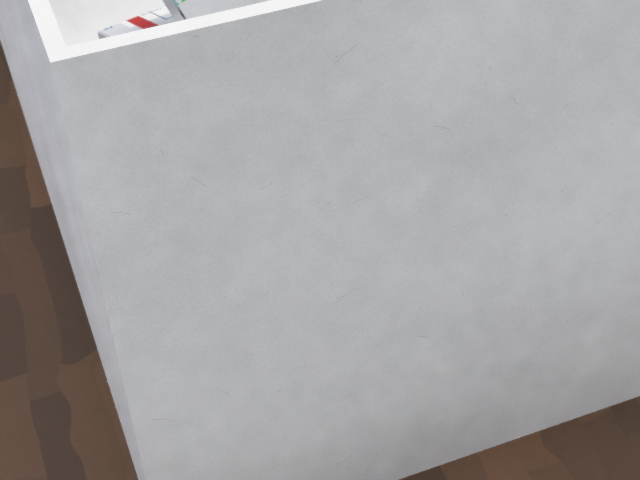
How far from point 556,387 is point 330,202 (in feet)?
0.52

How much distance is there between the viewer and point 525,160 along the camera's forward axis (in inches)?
12.74

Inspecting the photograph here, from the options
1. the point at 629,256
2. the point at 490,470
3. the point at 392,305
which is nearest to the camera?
the point at 392,305

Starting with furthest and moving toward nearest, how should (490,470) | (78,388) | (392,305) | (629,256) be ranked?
(78,388) > (490,470) > (629,256) > (392,305)

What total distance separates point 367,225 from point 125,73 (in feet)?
0.31

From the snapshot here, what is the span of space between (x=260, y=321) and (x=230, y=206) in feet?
0.16

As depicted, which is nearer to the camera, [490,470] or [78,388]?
[490,470]

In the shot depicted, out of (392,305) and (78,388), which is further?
(78,388)

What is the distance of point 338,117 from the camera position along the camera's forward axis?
285 mm

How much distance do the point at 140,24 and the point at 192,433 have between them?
0.26 metres

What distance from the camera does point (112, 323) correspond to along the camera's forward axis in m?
0.31

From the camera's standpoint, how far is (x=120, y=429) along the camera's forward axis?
440 millimetres

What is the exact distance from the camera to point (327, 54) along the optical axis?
27.0cm

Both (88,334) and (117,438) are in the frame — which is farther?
(88,334)

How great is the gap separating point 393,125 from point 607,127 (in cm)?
7.3

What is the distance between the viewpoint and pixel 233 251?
30.5 centimetres

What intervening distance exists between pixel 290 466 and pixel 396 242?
0.343ft

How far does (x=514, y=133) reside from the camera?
31.4 cm

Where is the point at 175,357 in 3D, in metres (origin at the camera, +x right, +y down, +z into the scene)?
(-0.042, 0.034, 0.326)

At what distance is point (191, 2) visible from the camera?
0.47 metres

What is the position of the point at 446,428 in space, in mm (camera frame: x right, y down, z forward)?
(46, 69, 410)

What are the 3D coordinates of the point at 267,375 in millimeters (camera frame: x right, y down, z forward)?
(-16, 42, 348)

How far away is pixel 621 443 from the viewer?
433 mm
